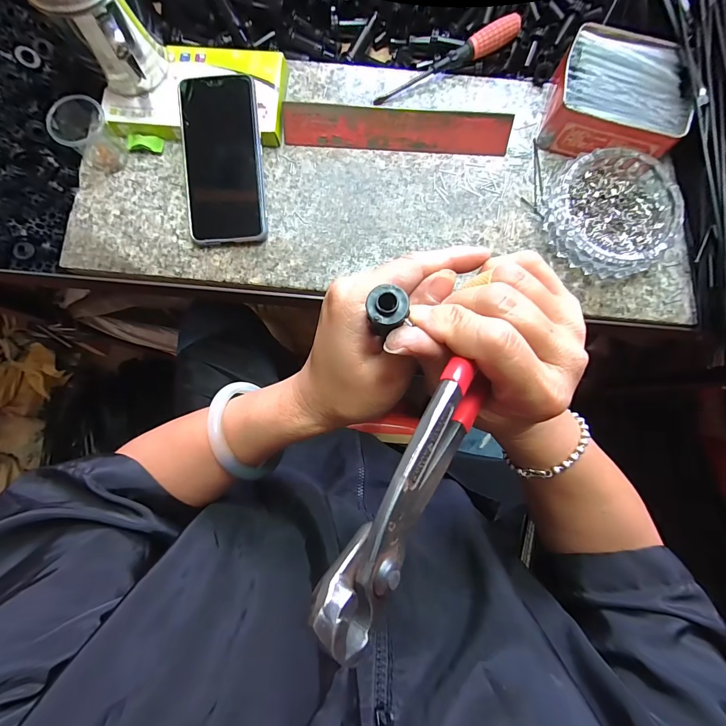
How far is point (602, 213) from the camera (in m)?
0.323
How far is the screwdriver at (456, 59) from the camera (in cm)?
35.6
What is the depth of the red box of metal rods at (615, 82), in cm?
34.2
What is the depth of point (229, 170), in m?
0.328
